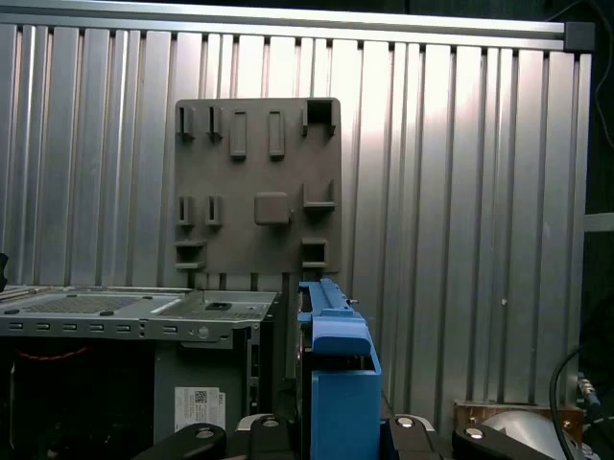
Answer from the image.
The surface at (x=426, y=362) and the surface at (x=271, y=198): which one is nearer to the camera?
The surface at (x=271, y=198).
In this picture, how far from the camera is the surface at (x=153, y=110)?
0.479 m.
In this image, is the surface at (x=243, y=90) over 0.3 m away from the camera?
Yes.
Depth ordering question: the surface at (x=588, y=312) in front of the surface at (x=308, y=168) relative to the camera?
No.
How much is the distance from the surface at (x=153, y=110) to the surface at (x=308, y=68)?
0.204 m.
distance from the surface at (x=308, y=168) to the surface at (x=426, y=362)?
0.287 m.
